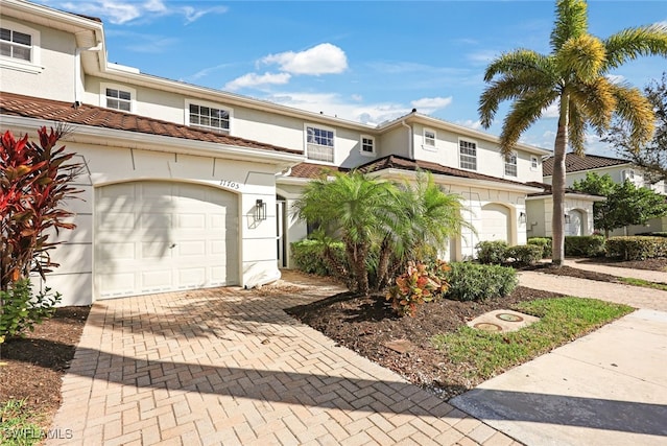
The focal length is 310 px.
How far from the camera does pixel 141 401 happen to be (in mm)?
3044

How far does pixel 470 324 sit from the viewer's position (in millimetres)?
5133

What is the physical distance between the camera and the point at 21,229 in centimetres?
390

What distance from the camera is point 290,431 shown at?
8.57 ft

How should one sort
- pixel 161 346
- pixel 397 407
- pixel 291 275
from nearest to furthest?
1. pixel 397 407
2. pixel 161 346
3. pixel 291 275

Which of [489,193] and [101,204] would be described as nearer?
[101,204]

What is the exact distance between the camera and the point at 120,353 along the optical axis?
4149 millimetres

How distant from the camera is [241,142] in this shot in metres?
8.14

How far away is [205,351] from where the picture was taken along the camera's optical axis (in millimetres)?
4198

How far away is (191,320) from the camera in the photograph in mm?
5492

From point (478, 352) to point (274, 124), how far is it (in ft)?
39.3

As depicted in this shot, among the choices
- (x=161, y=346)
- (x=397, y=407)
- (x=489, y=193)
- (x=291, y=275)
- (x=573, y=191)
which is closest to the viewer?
(x=397, y=407)

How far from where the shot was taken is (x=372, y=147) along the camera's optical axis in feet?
53.0

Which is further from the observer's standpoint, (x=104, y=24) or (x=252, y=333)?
(x=104, y=24)

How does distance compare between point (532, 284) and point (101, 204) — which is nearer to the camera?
point (101, 204)

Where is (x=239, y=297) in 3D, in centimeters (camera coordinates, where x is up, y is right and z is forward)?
(-170, -215, 713)

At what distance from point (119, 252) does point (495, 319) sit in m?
7.73

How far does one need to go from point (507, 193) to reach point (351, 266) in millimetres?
11402

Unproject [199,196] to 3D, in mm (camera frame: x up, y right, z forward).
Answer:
(648, -3325, 7747)

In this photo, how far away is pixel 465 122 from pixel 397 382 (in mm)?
16098

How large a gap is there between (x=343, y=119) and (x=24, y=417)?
14057 millimetres

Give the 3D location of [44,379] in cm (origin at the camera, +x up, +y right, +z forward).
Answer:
(-166, -306, 330)

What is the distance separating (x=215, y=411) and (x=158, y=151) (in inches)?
239
